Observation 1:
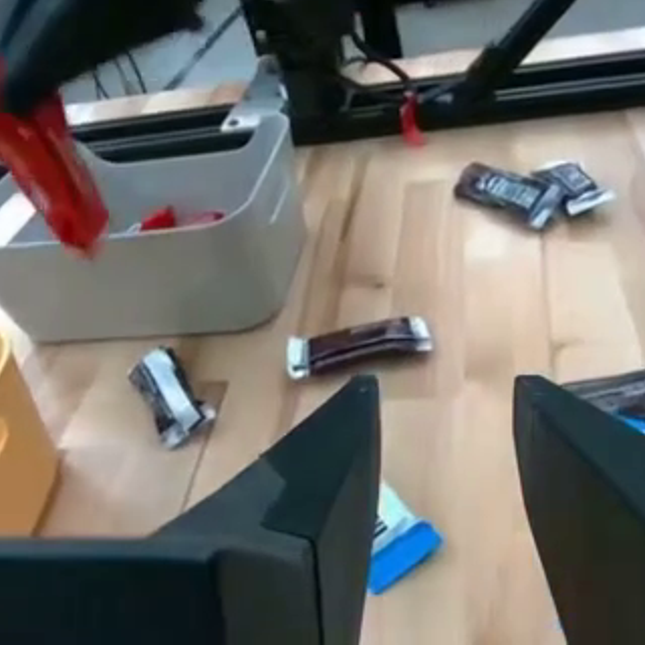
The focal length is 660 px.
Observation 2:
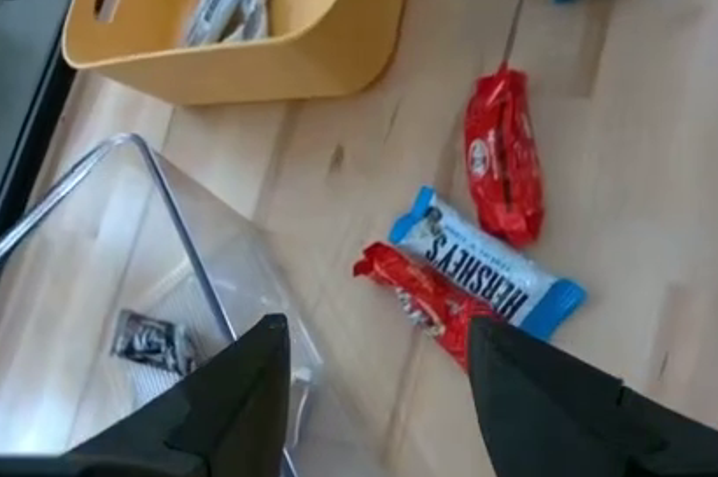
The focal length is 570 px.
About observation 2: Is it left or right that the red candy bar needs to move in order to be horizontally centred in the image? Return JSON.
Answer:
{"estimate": "left"}
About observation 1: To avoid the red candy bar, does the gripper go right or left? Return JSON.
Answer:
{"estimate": "right"}
